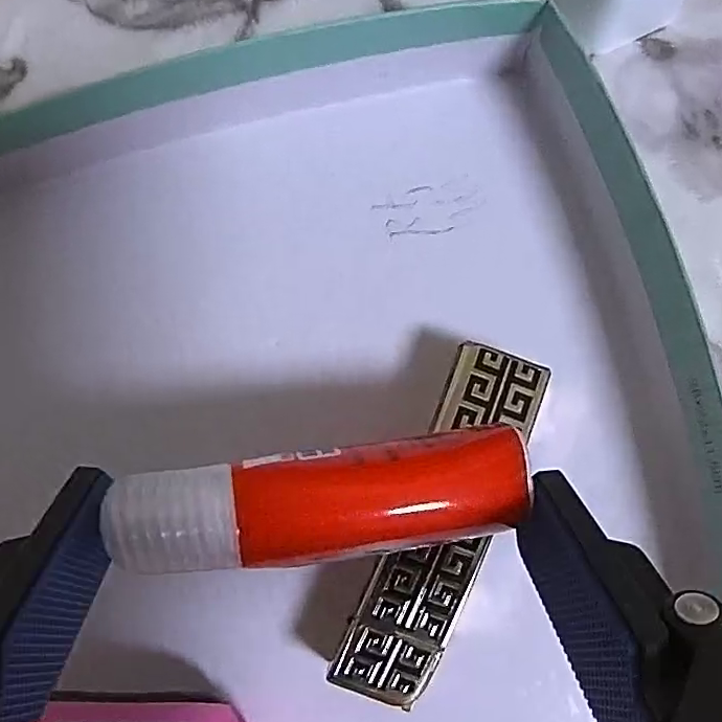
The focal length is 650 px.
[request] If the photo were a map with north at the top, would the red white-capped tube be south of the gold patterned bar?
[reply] No
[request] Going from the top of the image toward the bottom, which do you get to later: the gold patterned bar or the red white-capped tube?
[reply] The gold patterned bar
